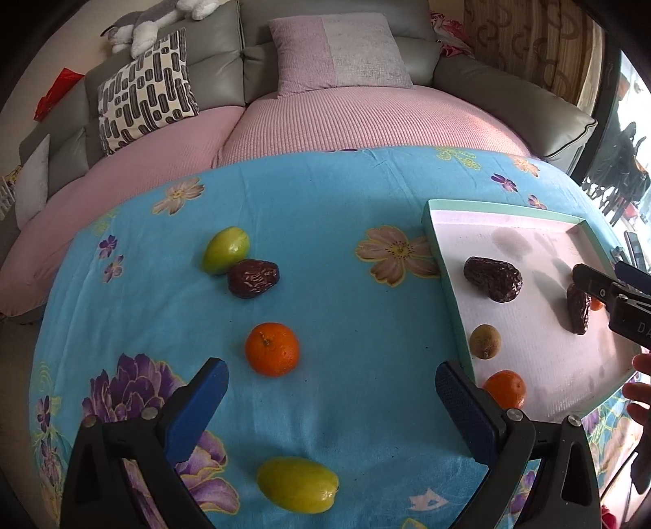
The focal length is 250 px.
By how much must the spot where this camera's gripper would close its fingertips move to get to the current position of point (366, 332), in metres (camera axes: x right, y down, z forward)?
(0.028, 0.000, 0.058)

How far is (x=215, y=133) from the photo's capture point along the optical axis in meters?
0.49

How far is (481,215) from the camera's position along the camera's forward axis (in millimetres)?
231

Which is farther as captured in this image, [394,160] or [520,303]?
[394,160]

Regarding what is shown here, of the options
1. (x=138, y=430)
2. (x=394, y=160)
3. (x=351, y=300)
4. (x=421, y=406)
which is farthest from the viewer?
(x=394, y=160)

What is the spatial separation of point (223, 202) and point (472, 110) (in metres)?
0.65

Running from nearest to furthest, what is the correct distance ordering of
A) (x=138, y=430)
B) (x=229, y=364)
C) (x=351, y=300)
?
1. (x=138, y=430)
2. (x=229, y=364)
3. (x=351, y=300)

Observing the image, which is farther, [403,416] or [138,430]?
[403,416]

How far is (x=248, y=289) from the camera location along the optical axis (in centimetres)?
19.7

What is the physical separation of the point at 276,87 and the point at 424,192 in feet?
2.43

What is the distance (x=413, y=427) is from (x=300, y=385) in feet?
0.28

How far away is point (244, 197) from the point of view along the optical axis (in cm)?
28.3

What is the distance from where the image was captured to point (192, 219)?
269 millimetres

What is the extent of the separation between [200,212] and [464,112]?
61.1cm

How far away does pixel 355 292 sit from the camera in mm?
208

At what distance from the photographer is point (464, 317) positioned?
18.7cm

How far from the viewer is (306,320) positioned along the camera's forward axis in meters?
0.20

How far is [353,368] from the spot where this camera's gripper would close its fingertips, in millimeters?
52

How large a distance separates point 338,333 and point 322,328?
1.3cm

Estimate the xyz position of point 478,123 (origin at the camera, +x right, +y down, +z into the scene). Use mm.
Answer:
(344, -378, 410)

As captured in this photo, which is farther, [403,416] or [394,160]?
[394,160]

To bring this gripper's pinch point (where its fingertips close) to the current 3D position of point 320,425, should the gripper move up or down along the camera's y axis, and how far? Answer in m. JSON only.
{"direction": "down", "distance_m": 0.060}

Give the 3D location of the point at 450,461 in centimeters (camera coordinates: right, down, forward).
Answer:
(8.5, 12.3, 13.0)

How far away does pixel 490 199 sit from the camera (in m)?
0.27

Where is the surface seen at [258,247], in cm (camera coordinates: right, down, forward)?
(-7.1, -4.0, 24.0)

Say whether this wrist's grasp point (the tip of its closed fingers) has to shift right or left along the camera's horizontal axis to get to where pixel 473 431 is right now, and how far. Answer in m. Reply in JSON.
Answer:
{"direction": "right", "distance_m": 0.054}

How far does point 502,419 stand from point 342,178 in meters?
0.30
